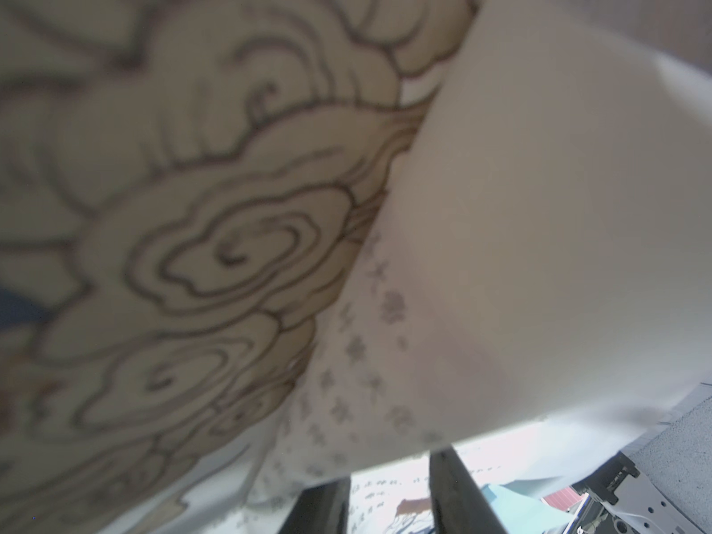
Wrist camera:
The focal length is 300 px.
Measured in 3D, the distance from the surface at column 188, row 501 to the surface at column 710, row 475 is 90.1 cm.
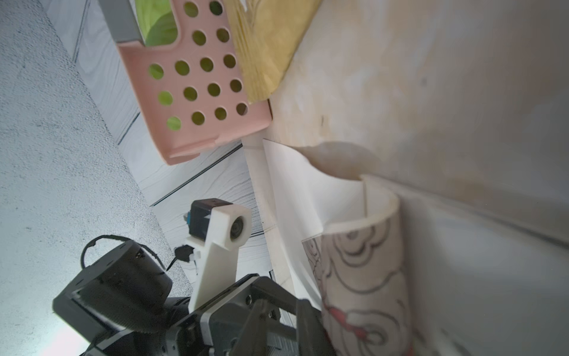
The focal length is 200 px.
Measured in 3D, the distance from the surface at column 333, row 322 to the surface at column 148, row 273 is 18.2 cm.
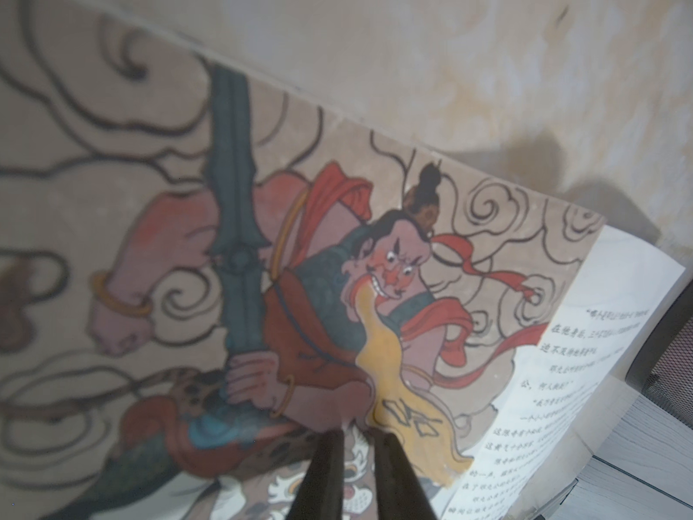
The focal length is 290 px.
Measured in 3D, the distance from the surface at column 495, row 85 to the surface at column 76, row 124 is 8.0 cm.
